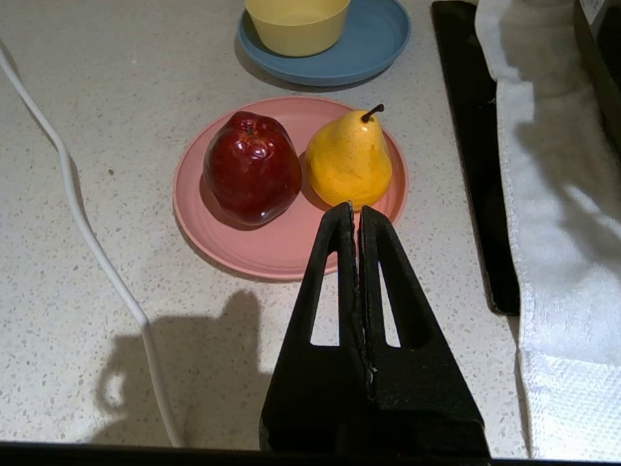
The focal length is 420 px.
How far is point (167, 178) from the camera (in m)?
0.404
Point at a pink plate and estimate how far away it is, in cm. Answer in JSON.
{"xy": [266, 251], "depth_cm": 35.2}
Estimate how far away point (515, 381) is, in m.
0.302
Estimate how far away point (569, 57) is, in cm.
47.5
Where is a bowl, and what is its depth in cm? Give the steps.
Pixel: (310, 34)
Edge pixels: (255, 28), (343, 28)
Apparent size = 343 - 255 = 88 px
True size ~ 10.1 cm
Depth = focal length * true size / apparent size = 420 * 10.1 / 88 = 48.2 cm
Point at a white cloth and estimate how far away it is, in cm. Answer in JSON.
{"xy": [620, 276], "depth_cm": 33.0}
